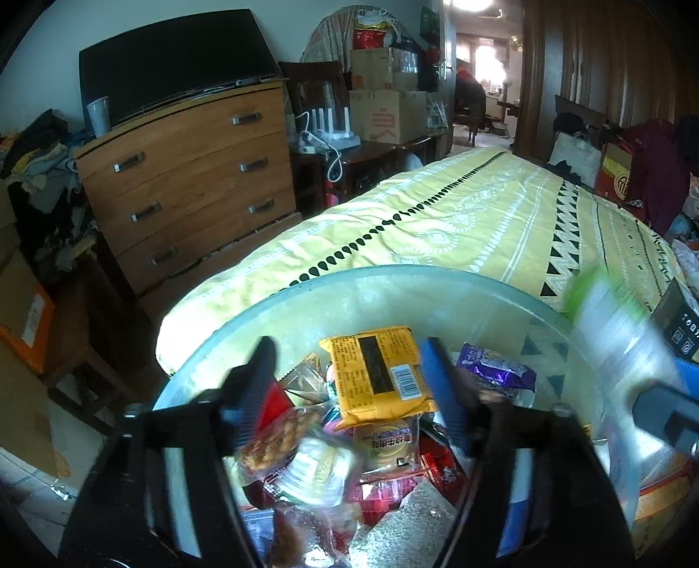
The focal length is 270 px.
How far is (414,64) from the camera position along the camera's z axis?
124.4cm

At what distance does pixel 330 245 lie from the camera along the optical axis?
1.389ft

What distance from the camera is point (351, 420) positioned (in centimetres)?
14.6

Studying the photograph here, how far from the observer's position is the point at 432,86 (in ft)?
4.908

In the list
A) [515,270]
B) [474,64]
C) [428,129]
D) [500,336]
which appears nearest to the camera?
[500,336]

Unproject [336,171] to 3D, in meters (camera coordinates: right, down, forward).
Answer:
(-0.042, -0.476, 1.139)

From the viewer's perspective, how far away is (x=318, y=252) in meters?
0.409

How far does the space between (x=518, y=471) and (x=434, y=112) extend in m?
2.003

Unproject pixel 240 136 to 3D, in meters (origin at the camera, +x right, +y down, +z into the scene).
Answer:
(-0.361, -0.485, 0.774)

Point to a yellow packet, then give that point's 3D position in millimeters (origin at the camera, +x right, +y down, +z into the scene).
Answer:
(378, 372), at (23, 64, 173)

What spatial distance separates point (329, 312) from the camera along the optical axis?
0.692 ft

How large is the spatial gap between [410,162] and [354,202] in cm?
115.7

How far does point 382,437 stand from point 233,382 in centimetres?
10.7

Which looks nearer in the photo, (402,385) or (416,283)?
(402,385)

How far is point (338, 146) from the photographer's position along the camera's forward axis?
1.161 metres

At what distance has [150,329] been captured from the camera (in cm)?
81.2

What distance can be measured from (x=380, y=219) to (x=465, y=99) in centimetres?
375.0

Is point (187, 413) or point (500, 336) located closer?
point (187, 413)

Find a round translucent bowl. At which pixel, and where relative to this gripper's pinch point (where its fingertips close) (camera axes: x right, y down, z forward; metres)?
[393, 280], offset (0.039, -0.033, 0.082)

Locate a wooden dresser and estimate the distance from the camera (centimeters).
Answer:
[188,184], 72.1 centimeters
